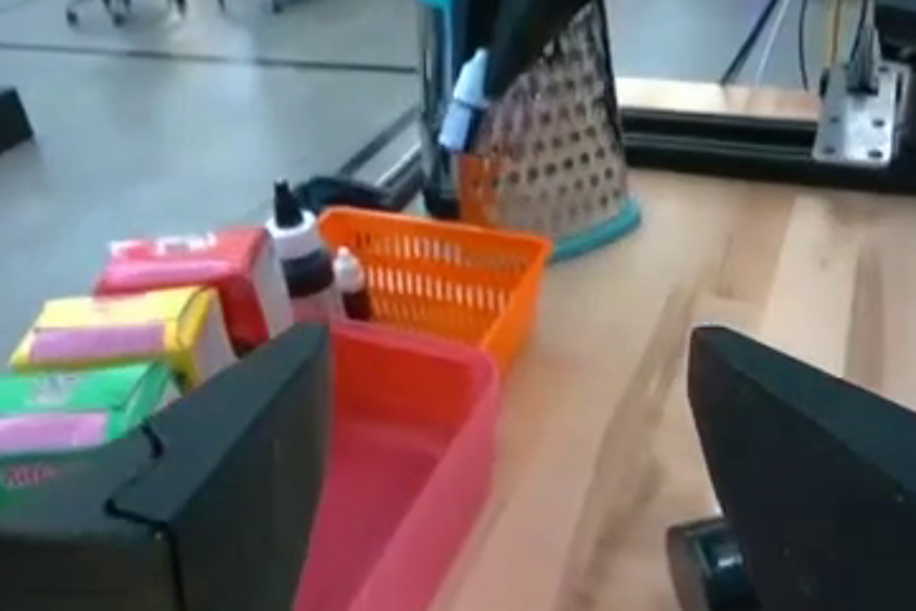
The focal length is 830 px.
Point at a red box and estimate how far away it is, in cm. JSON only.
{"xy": [224, 259], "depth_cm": 35.7}
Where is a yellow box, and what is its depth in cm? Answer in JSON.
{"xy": [158, 328], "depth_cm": 31.4}
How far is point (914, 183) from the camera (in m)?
0.558
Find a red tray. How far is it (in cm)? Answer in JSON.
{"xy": [417, 381], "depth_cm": 39.9}
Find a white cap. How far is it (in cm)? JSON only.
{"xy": [348, 270], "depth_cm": 48.5}
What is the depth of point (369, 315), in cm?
50.6
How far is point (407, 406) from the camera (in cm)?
41.0
